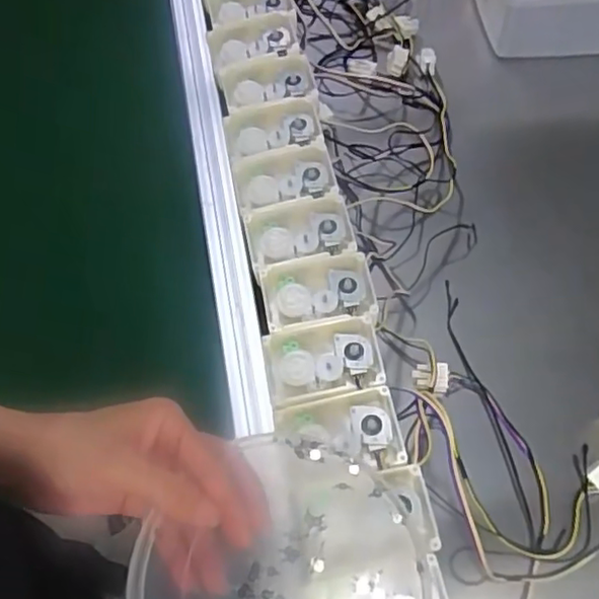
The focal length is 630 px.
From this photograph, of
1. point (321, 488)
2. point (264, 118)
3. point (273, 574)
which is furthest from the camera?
point (264, 118)

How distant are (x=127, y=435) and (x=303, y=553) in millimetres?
113

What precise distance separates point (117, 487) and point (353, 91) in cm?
53.0

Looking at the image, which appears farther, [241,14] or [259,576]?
[241,14]

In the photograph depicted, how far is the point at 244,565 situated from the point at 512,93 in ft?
2.280

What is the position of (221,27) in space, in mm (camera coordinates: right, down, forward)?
(-69, -239, 554)

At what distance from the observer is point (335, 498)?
1.254ft

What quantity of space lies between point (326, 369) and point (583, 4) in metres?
0.537

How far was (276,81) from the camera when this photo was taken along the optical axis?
0.528m

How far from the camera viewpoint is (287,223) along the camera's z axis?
479mm

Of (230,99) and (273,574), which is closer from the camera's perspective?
(273,574)

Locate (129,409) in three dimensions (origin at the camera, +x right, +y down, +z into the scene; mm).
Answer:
(-93, 60, 346)

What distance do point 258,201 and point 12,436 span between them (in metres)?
0.242

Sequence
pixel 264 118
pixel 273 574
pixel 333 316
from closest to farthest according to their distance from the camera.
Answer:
pixel 273 574 → pixel 333 316 → pixel 264 118

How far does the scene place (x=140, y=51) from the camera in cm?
137.4

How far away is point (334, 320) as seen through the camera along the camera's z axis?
0.432 metres

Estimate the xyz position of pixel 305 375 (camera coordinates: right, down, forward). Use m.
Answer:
(0.004, 0.051, 0.421)

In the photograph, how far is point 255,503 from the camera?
35.6cm

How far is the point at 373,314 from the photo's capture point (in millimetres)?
435

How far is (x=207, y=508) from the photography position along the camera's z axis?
333 millimetres

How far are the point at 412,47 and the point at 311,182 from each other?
352 mm

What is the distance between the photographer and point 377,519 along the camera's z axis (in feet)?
1.229

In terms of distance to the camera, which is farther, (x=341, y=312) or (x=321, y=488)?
(x=341, y=312)
